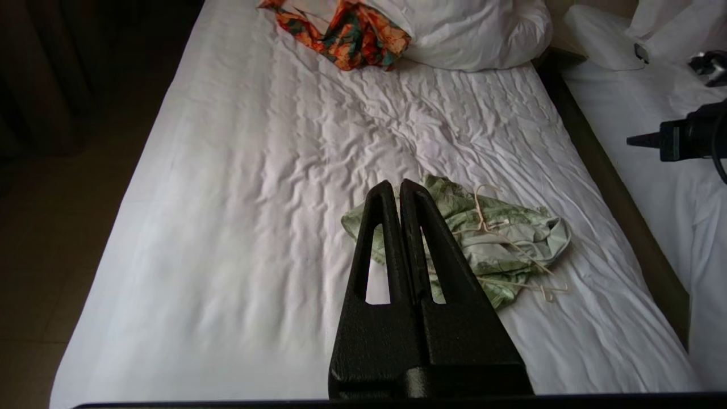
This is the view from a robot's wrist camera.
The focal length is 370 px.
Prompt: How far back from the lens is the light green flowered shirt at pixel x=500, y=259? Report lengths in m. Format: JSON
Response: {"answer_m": 0.74}

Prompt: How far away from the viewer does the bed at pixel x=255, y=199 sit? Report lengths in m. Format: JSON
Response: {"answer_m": 0.71}

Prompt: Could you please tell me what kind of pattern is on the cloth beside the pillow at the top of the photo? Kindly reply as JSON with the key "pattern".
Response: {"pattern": "floral"}

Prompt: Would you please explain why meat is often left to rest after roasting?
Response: Resting helps the meat hold on to its juices when it is sliced.

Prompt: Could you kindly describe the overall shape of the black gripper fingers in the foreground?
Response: The fingers are long and taper toward narrow tips.

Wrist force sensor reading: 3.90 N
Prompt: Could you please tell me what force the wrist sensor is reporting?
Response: The wrist sensor is reporting a force of 3.90 N.

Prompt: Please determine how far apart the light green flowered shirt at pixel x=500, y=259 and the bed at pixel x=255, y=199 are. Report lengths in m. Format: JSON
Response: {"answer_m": 0.50}

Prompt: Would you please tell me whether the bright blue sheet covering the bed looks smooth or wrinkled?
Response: The sheet is white, and wrinkled.

